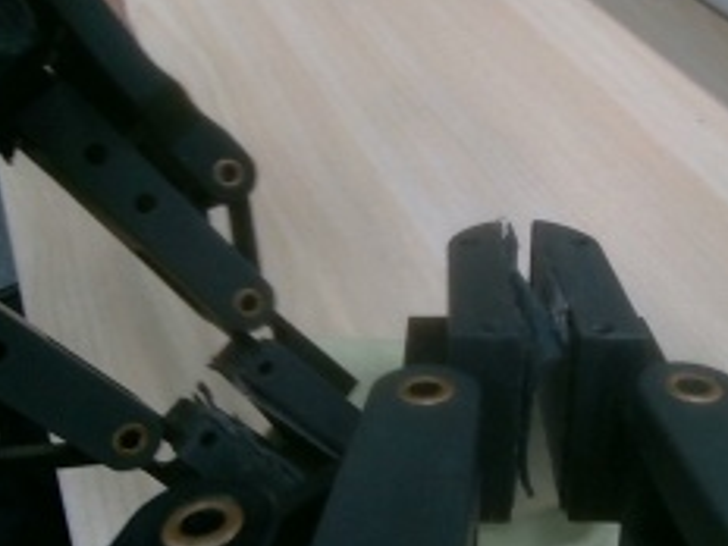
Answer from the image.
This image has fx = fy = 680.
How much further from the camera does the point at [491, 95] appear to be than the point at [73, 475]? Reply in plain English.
Around 4.4 centimeters deeper.

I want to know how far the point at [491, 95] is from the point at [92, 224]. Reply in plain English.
That's roughly 13.5 centimeters.

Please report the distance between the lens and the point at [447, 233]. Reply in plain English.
It's roughly 20.0 centimeters from the lens.

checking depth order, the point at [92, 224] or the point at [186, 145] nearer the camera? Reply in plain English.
Should be the point at [186, 145].

